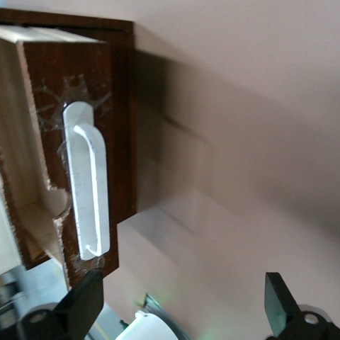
To line the gripper up with the white bar handle located at column 87, row 189, it needs to move 0.112 metres left.
In the gripper's camera frame, the direction toward the white bar handle located at column 87, row 189 is up.
The approach depth from the fingertips to the white bar handle located at column 87, row 189 is about 0.140 metres.
